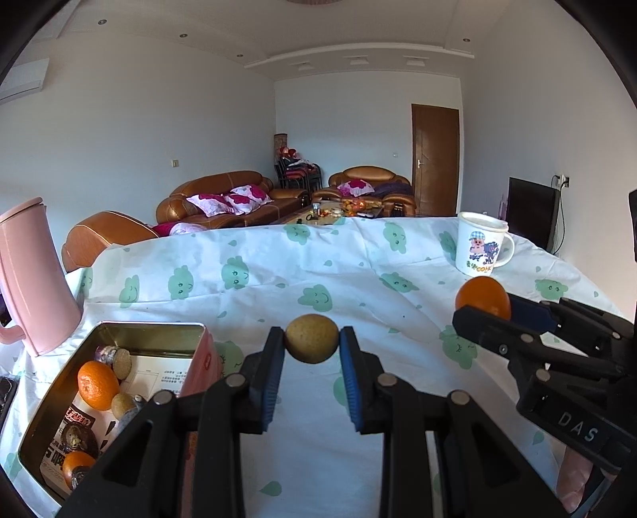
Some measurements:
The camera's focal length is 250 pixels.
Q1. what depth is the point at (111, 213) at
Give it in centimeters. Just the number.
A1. 100.6

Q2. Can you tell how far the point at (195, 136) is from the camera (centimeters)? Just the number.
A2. 252.6

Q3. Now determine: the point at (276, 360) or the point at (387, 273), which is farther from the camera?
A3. point at (387, 273)

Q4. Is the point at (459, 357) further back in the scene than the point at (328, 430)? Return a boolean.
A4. true

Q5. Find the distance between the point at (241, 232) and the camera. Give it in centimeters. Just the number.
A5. 39.3

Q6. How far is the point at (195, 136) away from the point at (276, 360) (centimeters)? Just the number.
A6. 336.1

